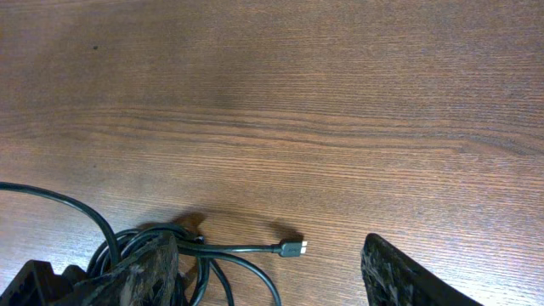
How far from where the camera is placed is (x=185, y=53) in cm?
30.2

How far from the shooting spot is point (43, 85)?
0.346m

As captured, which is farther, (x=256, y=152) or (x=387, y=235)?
(x=256, y=152)

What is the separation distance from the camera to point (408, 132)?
24.1cm

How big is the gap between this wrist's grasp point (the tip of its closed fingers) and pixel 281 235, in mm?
169

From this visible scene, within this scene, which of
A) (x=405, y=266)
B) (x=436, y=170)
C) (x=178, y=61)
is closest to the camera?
(x=405, y=266)

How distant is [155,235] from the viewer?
275mm

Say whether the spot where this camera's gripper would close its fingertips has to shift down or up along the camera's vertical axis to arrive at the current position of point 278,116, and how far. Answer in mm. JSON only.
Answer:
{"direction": "up", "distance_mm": 70}

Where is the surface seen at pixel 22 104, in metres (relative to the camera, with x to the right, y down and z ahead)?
(-0.318, -0.060, 0.352)

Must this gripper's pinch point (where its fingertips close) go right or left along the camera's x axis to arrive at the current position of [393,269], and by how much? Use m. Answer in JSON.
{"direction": "right", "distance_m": 0.033}

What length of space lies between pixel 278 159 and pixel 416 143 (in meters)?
0.123

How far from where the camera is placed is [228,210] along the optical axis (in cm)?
27.3

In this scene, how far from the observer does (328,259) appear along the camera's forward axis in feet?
0.809

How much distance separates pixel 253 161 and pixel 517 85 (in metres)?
0.233

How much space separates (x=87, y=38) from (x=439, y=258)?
0.445 meters

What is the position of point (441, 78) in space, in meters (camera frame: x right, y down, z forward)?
(0.150, -0.064, 0.239)

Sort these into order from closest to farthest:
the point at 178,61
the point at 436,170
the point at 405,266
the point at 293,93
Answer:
the point at 405,266, the point at 436,170, the point at 293,93, the point at 178,61

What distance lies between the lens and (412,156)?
238mm

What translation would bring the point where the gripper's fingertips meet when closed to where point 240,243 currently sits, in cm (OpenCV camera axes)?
(-2.8, 5.4, 17.2)

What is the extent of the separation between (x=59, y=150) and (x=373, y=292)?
379mm

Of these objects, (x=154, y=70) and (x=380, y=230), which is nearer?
(x=380, y=230)

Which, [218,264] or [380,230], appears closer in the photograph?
[380,230]

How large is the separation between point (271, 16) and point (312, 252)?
0.773 feet

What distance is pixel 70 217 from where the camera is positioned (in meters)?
0.317

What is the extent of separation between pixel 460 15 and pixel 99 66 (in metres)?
0.383

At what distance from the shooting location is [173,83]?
301 millimetres

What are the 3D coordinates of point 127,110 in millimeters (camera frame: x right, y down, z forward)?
(-161, -47, 312)
